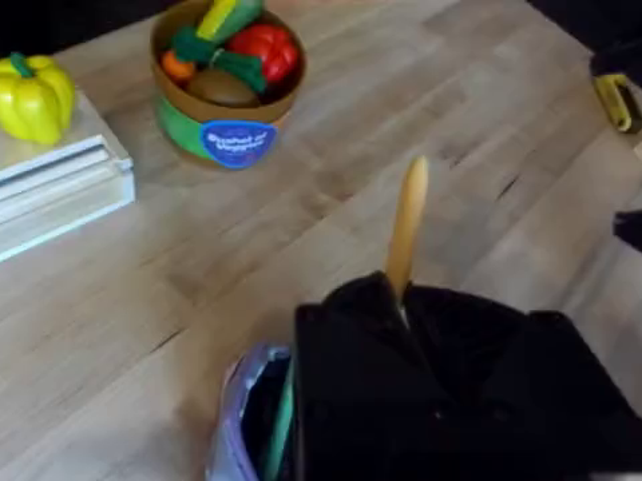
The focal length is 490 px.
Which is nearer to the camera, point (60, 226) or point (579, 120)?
point (60, 226)

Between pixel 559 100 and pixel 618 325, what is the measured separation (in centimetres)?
28.1

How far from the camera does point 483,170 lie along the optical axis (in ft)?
1.759

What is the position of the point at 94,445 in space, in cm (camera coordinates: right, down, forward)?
(-15.8, 14.3, 32.7)

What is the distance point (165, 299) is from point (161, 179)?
4.50 inches

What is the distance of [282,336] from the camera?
399mm

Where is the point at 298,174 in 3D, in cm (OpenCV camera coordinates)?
(-2.2, -6.4, 47.2)

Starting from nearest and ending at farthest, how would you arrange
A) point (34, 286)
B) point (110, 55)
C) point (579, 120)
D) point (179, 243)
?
point (34, 286) < point (179, 243) < point (110, 55) < point (579, 120)

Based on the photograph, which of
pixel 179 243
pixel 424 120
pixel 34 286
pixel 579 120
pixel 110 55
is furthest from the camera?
pixel 579 120

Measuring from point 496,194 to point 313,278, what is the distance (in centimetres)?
22.9

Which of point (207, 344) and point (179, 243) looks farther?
point (179, 243)

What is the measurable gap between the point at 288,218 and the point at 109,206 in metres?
0.157

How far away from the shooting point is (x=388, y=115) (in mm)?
536

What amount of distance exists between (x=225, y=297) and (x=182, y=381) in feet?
0.247

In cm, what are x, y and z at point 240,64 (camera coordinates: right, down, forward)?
(-6.5, -14.1, 38.9)

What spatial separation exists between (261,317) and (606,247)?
0.376 m

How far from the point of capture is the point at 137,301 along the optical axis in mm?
378

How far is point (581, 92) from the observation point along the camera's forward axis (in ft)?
2.085

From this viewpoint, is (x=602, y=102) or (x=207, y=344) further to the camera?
(x=602, y=102)

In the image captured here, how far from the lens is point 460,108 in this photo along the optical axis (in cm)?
56.8

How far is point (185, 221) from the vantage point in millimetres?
420

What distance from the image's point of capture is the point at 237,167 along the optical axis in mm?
444

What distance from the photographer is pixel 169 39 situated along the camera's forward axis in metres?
0.394
